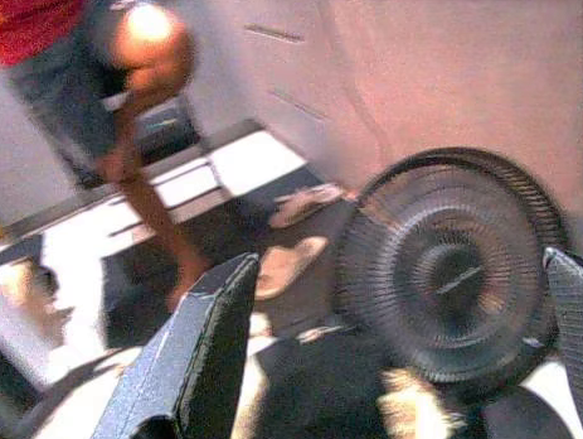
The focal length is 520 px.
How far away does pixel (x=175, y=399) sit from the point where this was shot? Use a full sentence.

The range from the camera to pixel (x=175, y=399) is 73 mm.

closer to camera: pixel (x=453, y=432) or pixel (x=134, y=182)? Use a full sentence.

Looking at pixel (x=453, y=432) and pixel (x=134, y=182), what sits nearer the lens is pixel (x=453, y=432).

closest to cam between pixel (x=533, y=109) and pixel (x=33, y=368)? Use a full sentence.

Of pixel (x=533, y=109) and pixel (x=33, y=368), nearest the camera position is pixel (x=533, y=109).

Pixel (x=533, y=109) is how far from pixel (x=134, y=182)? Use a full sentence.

The straight-line distance between pixel (x=134, y=182) and pixel (x=533, y=109) is 1015 mm.

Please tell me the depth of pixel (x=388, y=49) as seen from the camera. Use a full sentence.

Pixel (x=388, y=49) sits 972 mm from the camera.

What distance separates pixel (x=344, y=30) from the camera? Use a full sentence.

Pixel (x=344, y=30) lies at roughly 1102 mm from the camera.

